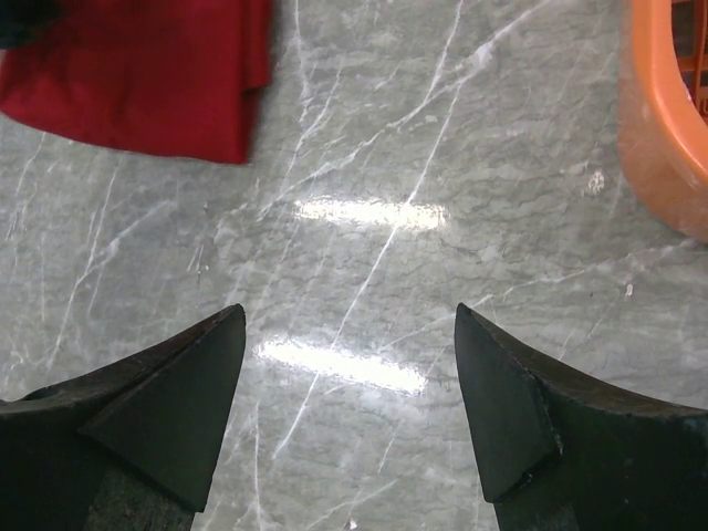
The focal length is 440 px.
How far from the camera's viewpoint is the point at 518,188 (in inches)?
11.56

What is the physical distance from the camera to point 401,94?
1.065 ft

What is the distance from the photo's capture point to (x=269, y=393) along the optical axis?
0.36 m

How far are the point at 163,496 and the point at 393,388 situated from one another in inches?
9.74

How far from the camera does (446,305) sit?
1.018ft

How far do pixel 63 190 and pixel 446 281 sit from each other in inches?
16.55

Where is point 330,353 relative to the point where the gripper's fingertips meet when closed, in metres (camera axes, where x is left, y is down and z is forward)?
(0.020, 0.053, 0.194)

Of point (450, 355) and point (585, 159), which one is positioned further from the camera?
point (450, 355)

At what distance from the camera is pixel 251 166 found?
1.225 feet

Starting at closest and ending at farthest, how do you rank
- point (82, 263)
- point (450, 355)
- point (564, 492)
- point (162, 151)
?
point (564, 492) → point (450, 355) → point (162, 151) → point (82, 263)

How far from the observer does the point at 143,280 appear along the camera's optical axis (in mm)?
418

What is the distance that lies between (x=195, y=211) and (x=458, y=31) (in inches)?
10.46

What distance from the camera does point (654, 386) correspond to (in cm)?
26.3

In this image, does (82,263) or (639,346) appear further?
(82,263)

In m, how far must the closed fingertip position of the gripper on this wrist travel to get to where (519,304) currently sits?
0.18

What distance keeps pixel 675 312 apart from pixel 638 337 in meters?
0.03

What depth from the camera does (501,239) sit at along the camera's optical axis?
0.30m

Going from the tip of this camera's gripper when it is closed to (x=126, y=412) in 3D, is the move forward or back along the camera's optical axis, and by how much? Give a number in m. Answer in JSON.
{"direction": "back", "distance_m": 0.074}

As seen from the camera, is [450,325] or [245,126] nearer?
[450,325]

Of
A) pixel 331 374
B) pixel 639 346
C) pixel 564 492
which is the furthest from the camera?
pixel 331 374

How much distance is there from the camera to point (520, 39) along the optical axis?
0.29 m

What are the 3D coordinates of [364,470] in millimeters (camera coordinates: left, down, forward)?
(-1, 159, 332)

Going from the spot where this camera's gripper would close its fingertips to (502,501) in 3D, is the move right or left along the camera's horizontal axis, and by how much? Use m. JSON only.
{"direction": "right", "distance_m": 0.037}

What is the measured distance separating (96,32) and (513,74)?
369 mm

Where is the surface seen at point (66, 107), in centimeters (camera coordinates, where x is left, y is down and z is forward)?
(28.3, -14.8, 41.1)

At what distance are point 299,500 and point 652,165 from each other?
33.9 centimetres

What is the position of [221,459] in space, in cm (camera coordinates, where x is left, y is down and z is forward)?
(12.5, 17.3, 38.2)
